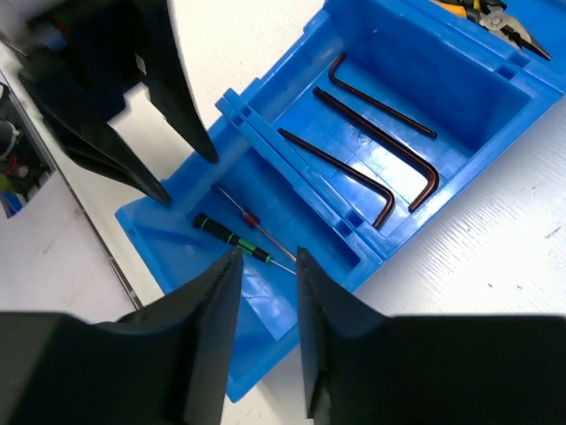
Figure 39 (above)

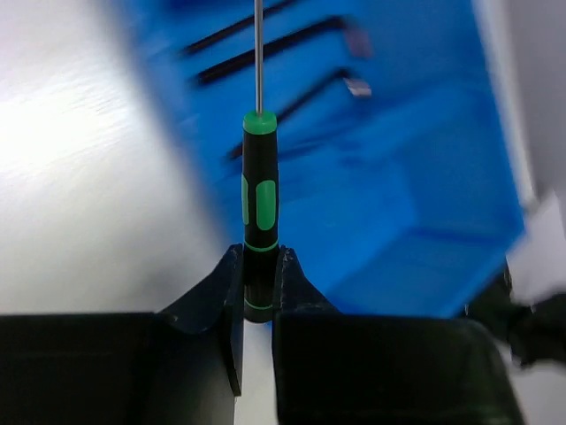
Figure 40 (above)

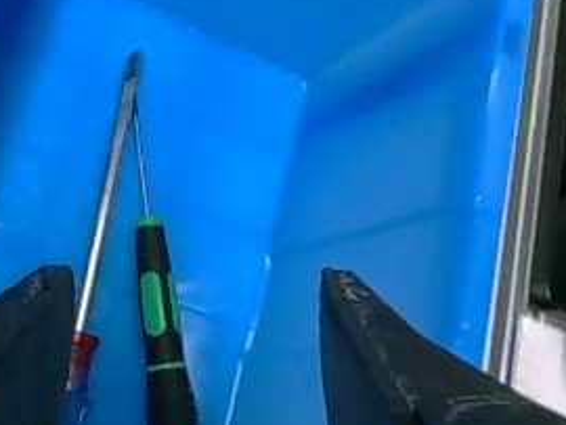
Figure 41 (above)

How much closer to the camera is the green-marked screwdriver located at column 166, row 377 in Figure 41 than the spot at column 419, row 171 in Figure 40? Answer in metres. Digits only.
0.098
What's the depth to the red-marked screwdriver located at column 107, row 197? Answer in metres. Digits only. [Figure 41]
0.282
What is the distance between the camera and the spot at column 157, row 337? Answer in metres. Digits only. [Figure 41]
0.267
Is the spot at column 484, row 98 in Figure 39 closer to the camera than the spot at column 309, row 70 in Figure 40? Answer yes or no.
Yes
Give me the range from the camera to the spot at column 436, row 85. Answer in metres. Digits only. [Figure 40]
0.296
